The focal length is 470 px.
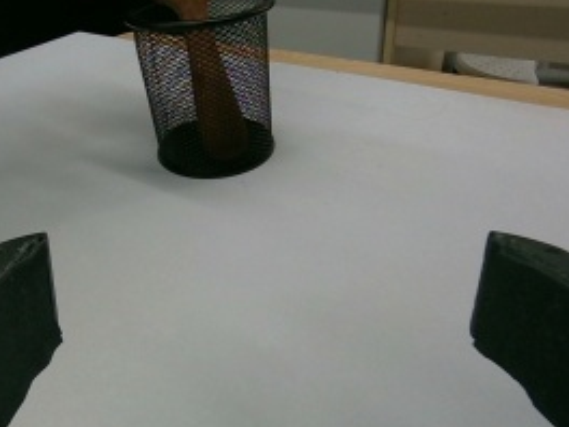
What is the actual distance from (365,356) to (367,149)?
172mm

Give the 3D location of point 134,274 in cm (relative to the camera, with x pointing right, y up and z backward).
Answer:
(-7.5, -3.1, -22.7)

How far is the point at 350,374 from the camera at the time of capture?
0.595ft

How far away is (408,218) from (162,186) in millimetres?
149

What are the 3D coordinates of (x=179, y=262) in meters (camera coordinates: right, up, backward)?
(-0.054, -0.025, -0.235)

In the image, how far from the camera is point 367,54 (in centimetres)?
151.7

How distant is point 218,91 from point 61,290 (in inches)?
5.58

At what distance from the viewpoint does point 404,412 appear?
0.17 m

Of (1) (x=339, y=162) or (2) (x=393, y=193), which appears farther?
(1) (x=339, y=162)

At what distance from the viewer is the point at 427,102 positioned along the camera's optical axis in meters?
0.39

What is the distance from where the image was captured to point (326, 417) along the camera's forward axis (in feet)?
0.55

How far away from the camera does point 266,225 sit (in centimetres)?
25.9

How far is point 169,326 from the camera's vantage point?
0.20 meters

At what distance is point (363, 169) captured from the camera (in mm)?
306

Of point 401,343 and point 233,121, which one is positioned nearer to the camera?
point 401,343

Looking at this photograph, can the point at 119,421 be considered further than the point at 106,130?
No

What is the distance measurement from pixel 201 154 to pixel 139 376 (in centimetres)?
15.5
